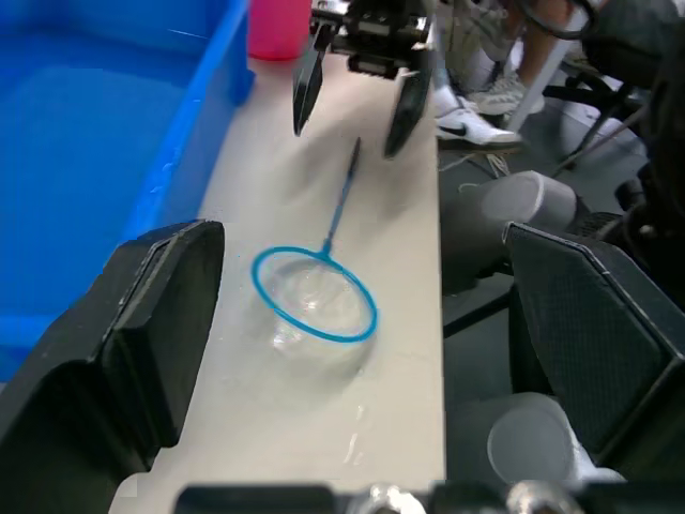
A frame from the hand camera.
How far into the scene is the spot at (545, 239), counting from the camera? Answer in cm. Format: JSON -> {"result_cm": 8.4}
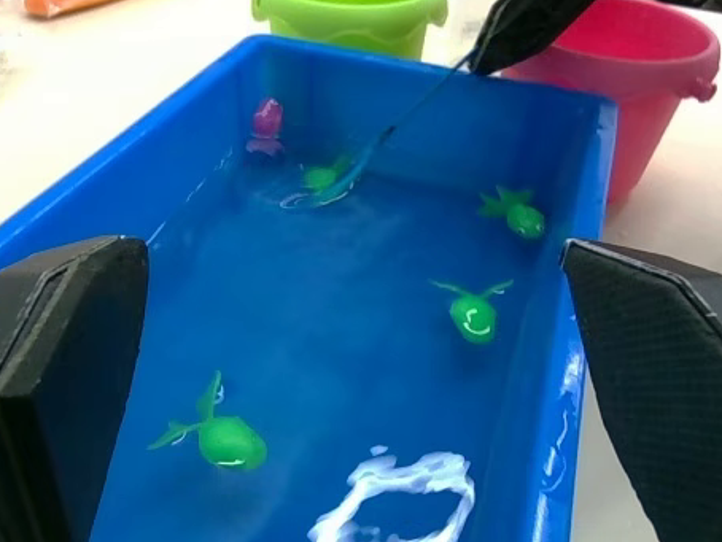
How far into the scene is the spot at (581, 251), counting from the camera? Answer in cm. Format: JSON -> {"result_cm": 9.5}
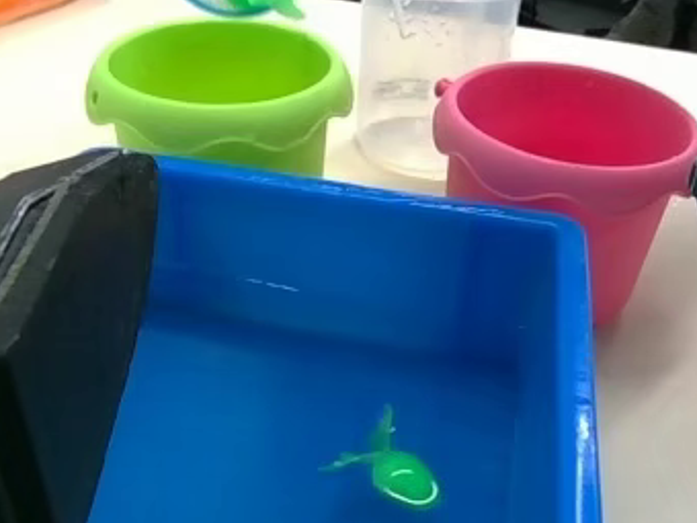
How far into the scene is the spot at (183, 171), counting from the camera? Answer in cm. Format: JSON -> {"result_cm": 31.3}
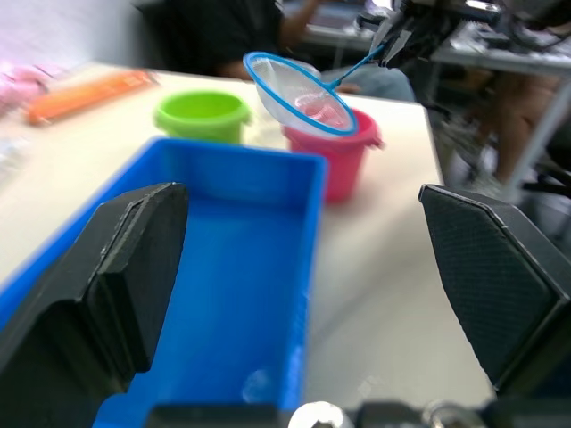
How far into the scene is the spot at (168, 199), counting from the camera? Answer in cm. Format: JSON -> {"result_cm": 7.8}
